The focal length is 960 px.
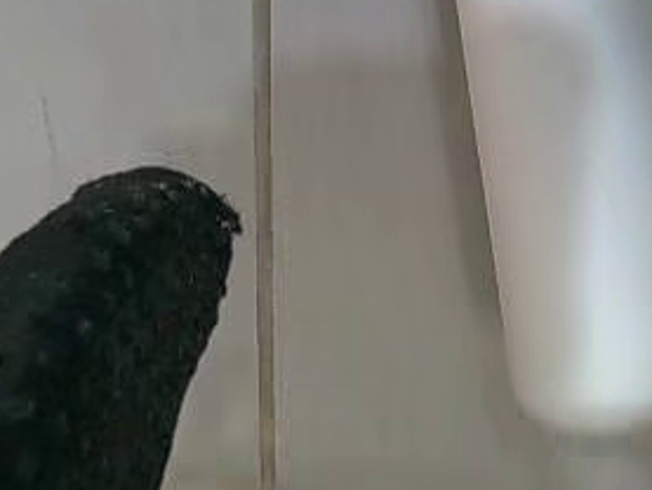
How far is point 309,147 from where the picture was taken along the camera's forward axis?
0.646 feet

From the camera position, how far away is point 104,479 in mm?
76

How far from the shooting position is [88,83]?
20.7 cm

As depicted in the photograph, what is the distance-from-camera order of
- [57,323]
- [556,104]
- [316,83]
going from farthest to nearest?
[316,83]
[556,104]
[57,323]

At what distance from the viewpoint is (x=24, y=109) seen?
8.43 inches

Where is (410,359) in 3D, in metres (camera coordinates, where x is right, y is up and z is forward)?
(0.019, -0.024, 0.208)

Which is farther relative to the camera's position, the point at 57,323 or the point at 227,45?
the point at 227,45

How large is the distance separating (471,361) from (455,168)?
0.139ft

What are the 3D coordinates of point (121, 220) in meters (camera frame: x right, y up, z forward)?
(-0.017, 0.002, 0.085)

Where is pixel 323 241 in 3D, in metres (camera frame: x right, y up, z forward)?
(0.000, 0.001, 0.204)

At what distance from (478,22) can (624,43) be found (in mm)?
23

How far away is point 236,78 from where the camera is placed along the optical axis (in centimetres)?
19.6

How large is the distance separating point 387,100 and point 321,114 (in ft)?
0.05

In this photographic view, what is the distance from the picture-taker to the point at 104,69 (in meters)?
0.20

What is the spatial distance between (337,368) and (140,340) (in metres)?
0.14

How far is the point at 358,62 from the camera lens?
0.19 m

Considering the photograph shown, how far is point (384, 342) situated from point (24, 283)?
0.14m

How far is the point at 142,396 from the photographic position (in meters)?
0.08

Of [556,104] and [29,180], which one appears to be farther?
[29,180]

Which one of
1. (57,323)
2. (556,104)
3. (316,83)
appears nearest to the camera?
(57,323)

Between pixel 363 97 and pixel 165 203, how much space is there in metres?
0.10

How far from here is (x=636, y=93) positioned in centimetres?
14.1

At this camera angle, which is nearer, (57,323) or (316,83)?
(57,323)
